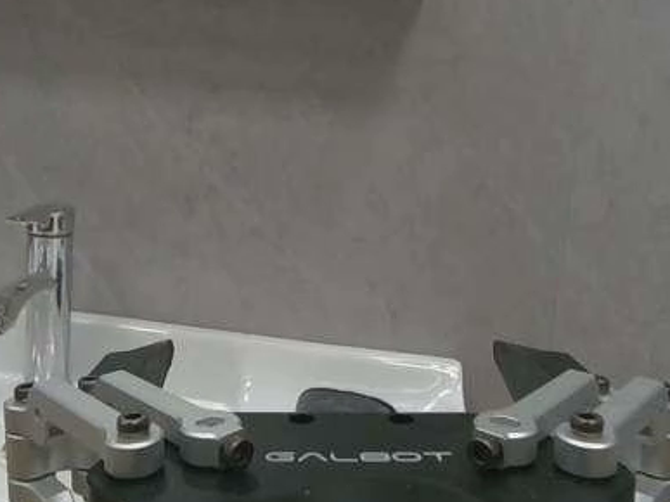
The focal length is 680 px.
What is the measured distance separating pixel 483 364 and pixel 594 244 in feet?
0.540

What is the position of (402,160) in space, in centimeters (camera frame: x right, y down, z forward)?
(6.7, -9.2, 68.0)

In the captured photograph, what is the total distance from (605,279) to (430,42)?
295 millimetres

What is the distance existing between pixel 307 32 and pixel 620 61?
0.308 metres

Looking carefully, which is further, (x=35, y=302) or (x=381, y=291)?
(x=381, y=291)

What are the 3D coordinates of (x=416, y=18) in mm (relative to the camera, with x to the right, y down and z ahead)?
(80, -231, 656)

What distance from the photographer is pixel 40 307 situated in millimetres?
626

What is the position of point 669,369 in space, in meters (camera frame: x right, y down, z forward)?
(0.337, 0.119, 0.708)

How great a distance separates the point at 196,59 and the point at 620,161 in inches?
17.13

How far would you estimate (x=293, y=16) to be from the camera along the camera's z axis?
25.94 inches

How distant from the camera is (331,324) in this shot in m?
0.711

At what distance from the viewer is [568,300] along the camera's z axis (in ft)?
2.295

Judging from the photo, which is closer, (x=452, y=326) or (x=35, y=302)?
(x=35, y=302)

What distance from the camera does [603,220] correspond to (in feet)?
2.244

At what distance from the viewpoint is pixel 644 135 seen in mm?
668

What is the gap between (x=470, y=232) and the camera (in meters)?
0.691

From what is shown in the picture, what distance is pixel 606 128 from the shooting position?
668 millimetres

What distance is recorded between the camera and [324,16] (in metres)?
0.658

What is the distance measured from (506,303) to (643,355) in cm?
14.7

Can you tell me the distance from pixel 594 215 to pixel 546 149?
0.269 feet
